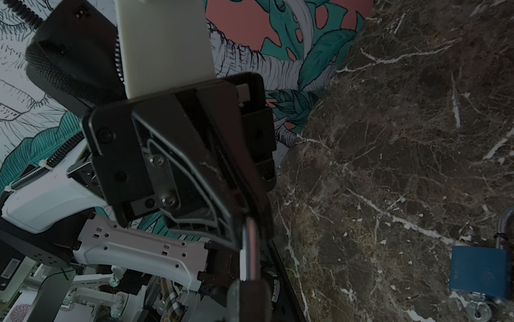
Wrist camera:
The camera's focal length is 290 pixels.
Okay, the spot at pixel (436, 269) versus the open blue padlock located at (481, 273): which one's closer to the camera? open blue padlock located at (481, 273)
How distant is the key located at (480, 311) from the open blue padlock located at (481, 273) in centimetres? 3.0
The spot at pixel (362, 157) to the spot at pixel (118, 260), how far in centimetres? 41.0
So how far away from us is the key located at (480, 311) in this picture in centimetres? 25.8
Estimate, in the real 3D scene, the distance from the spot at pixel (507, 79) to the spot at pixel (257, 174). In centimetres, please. 36.7
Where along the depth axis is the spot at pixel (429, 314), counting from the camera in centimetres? 29.9
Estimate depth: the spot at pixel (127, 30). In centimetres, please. 13.5
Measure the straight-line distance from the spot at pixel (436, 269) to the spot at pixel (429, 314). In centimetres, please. 4.3
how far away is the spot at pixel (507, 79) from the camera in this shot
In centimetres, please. 33.2
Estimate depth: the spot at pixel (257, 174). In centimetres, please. 10.5
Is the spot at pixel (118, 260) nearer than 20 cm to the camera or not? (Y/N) N
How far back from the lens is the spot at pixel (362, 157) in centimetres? 48.3
